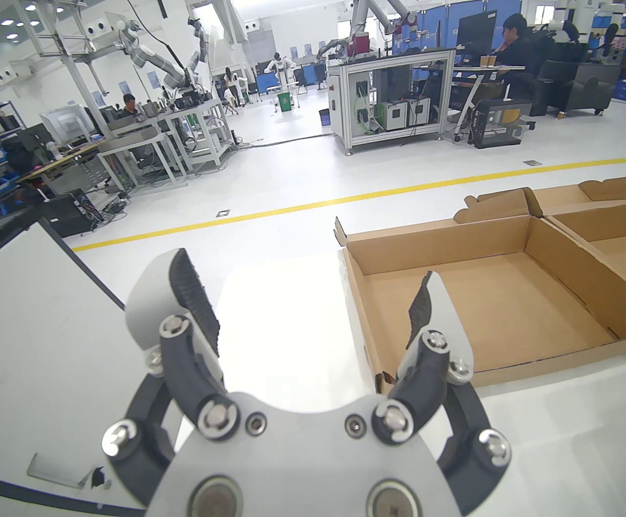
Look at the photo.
[INFO] pixel [57, 382]-to-green bin at pixel [284, 102] depth gap: 5.41 meters
[INFO] extra depth of pixel [134, 229] over pixel [427, 195]: 0.50 meters
[INFO] measured depth of the equipment rack at pixel [391, 98]: 2.89 meters
[INFO] dist the equipment rack at pixel [391, 98] to the green bin at pixel [284, 102]: 3.84 meters
[INFO] true distance pixel [427, 195] to pixel [511, 54]: 2.27 meters
[INFO] pixel [293, 269] to pixel [57, 382] dist: 0.47 meters
